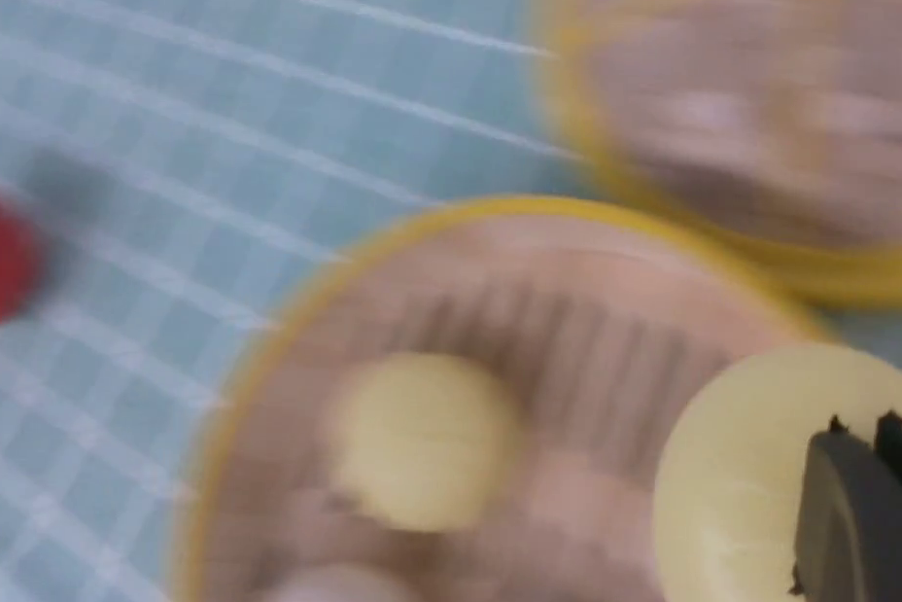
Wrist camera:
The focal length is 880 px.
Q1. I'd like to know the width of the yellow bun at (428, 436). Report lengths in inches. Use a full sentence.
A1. A grasp on the yellow bun at (428, 436) requires a jaw opening of about 2.2 inches.

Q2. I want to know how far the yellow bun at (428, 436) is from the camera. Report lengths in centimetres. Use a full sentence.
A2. The yellow bun at (428, 436) appears at a camera distance of 26.2 centimetres.

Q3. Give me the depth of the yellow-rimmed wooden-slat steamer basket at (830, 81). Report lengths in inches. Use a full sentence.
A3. The yellow-rimmed wooden-slat steamer basket at (830, 81) appears at a camera distance of 11.3 inches.

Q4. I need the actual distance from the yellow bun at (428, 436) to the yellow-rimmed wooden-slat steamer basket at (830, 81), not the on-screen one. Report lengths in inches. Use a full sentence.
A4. The distance from the yellow bun at (428, 436) to the yellow-rimmed wooden-slat steamer basket at (830, 81) is 6.7 inches.

